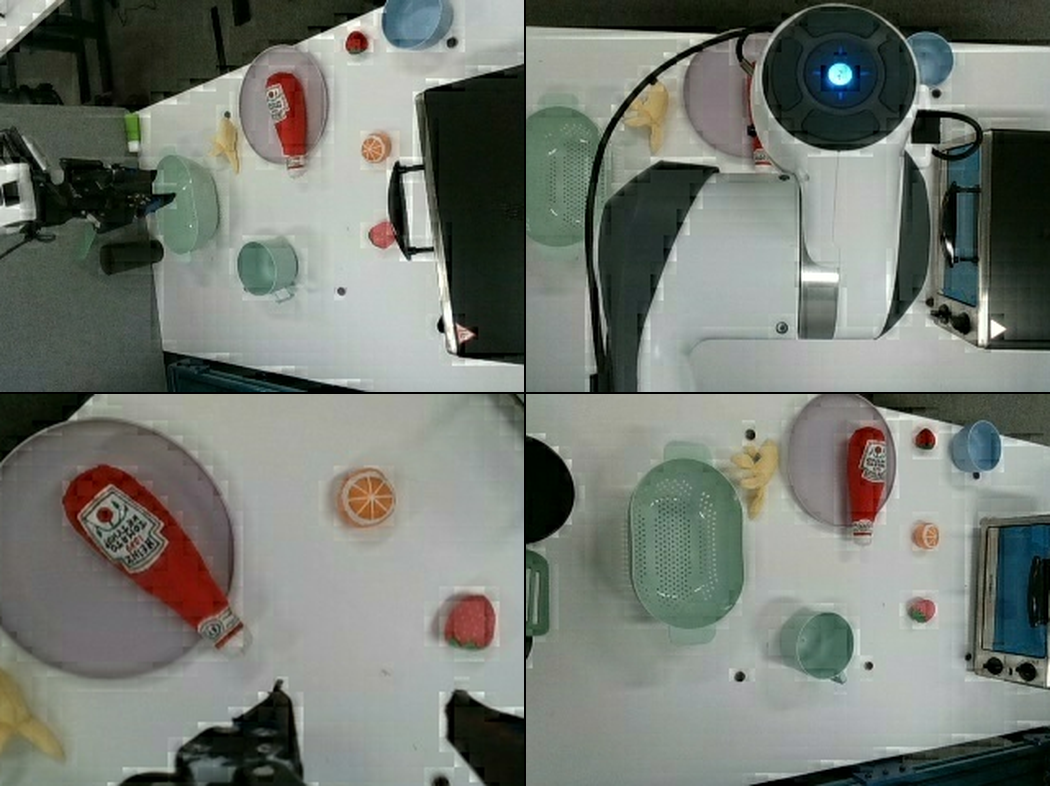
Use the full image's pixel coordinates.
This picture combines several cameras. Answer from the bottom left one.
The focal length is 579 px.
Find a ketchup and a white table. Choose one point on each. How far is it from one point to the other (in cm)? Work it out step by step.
Ketchup: pixel (147, 551), depth ≈ 50.4 cm
White table: pixel (342, 608), depth ≈ 55.6 cm
Difference across the image ≈ 18.3 cm
Depth difference = 55.6 - 50.4 = 5.2 cm
Total distance = sqrt(difference across the image^2 + depth difference^2) = sqrt(18.3^2 + 5.2^2) = 19.0 cm
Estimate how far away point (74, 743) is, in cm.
55.0
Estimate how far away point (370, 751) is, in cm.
55.5
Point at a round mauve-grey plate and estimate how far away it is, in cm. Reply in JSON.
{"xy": [29, 617], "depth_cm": 54.2}
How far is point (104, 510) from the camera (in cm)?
50.2
